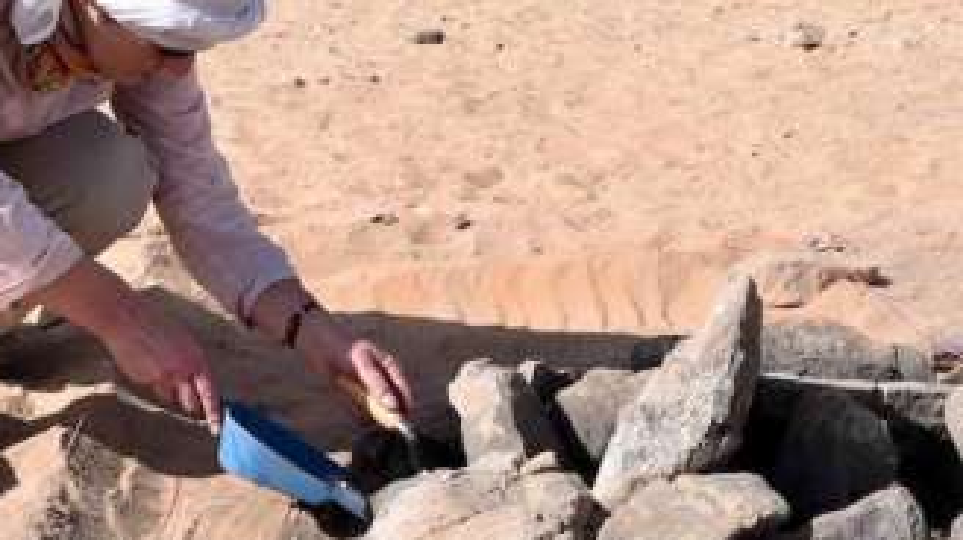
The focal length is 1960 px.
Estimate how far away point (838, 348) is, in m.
4.004
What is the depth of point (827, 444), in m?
3.594
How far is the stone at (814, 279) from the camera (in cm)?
467.2
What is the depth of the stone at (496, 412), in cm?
353.9
